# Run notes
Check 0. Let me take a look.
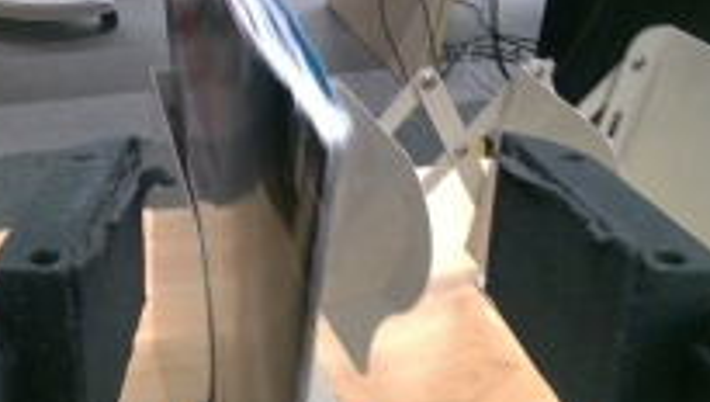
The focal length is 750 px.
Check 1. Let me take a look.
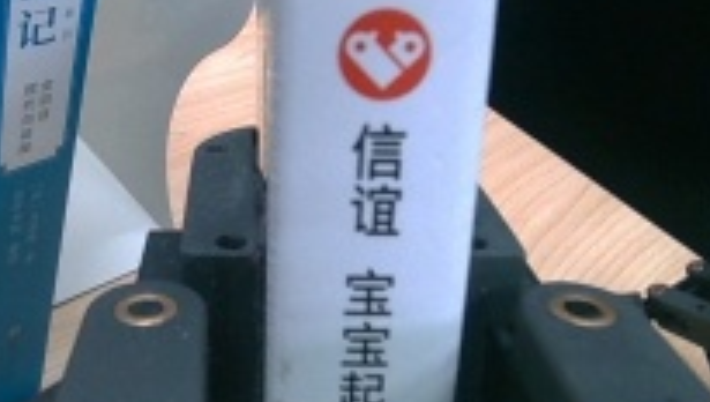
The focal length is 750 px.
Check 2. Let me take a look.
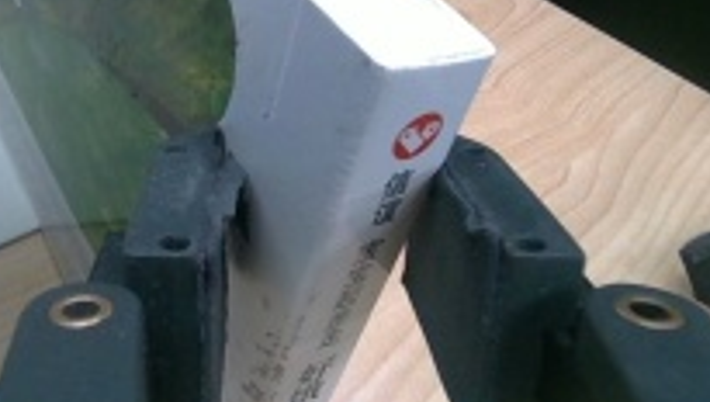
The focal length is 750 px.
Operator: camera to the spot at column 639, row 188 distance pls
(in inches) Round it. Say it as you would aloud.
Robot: twelve inches
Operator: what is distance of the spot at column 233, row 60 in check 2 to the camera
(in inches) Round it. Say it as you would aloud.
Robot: four inches
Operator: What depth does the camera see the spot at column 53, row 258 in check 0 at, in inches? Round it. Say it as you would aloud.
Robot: three inches
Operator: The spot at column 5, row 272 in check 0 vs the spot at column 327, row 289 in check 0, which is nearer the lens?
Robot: the spot at column 5, row 272 in check 0
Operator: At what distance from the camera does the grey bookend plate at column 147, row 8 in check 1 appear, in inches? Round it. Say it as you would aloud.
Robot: twelve inches
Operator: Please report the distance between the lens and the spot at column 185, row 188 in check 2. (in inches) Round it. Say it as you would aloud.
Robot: three inches
